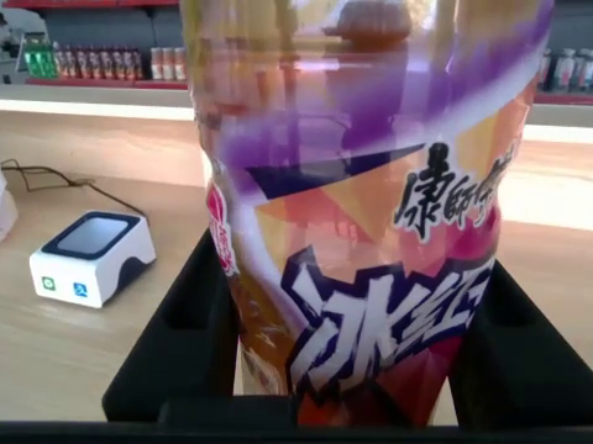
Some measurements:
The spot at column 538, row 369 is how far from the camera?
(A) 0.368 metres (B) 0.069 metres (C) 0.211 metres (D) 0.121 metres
B
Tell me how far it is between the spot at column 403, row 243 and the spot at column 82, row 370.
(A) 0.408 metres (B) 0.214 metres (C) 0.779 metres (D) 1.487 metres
A
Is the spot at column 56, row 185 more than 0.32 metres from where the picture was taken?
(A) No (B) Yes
B
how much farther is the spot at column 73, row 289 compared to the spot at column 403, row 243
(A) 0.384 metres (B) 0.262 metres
A
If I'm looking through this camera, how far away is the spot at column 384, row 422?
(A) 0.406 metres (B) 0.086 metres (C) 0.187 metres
B
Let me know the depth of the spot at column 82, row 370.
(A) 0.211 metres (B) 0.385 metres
B
